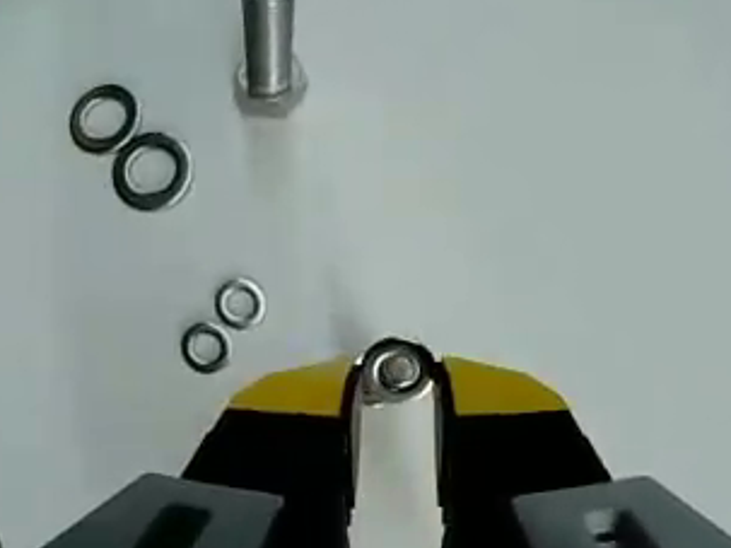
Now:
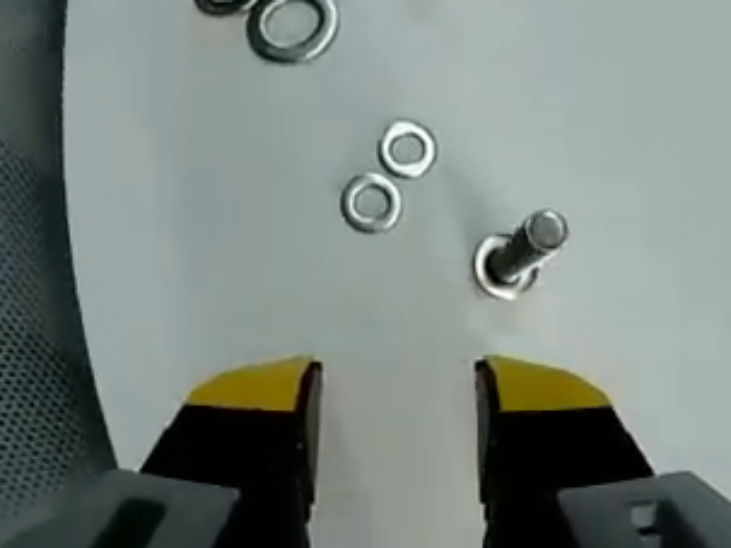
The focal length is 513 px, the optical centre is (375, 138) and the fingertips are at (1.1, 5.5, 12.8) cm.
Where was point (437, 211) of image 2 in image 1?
[265, 359]
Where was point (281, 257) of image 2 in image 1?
[129, 383]
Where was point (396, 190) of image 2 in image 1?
[229, 337]
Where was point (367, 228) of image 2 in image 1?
[203, 368]
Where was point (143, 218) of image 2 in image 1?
[15, 329]
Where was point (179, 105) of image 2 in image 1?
[50, 232]
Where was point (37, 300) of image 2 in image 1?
out of view
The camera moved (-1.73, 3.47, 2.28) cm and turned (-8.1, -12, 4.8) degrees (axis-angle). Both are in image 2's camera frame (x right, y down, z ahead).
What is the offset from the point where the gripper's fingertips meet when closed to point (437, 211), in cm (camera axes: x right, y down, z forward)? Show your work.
Same point in image 1: (265, 359)
Lens distortion: too large to triangulate
Depth by eye ≈ 16.4 cm
Right of the camera = (x − centre x) × depth / focal length = (437 − 375) × 16.4 / 513 = 2.0 cm
Down from the camera = (y − centre y) × depth / focal length = (211 − 138) × 16.4 / 513 = 2.3 cm
From the fingertips = (right, down, depth) − fingertips = (2.0, 2.3, 16.4) − (1.1, 5.5, 12.8) = (0.9, -3.2, 3.6) cm
Between the fingers? no
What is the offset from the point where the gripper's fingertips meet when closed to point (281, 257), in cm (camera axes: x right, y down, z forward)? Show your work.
Same point in image 1: (129, 383)
Lens distortion: too large to triangulate
Depth by eye ≈ 16.3 cm
Right of the camera ≈ -3.1 cm
Down from the camera ≈ 3.9 cm
From the fingertips = (right, down, depth) − fingertips = (-3.1, 3.9, 16.3) − (1.1, 5.5, 12.8) = (-4.2, -1.6, 3.5) cm
Between the fingers? no
